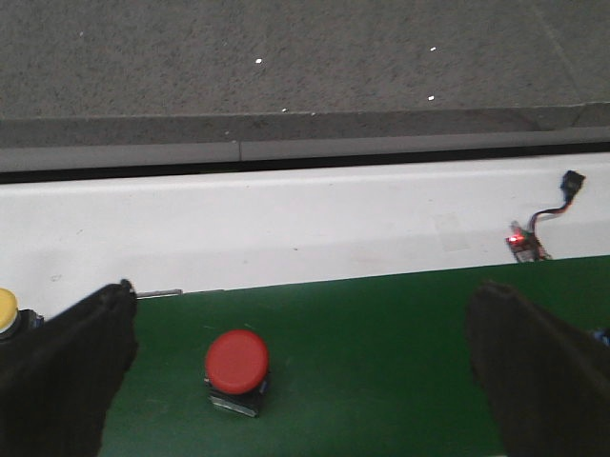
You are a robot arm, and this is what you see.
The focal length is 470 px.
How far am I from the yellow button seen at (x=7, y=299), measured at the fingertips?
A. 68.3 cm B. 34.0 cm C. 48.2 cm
B

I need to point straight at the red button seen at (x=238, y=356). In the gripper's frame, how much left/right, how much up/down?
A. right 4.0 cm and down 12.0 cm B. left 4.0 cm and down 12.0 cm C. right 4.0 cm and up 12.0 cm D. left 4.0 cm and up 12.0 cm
B

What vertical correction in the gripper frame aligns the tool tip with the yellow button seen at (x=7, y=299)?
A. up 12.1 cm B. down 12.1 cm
B

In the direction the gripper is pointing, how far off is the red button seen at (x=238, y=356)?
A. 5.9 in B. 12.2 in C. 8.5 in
A

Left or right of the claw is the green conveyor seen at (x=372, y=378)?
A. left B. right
B

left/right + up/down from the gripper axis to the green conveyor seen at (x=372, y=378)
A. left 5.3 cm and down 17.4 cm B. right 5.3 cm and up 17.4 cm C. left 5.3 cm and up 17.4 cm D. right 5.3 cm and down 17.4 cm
D

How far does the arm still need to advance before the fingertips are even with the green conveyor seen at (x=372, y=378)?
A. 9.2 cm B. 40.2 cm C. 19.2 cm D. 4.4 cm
C

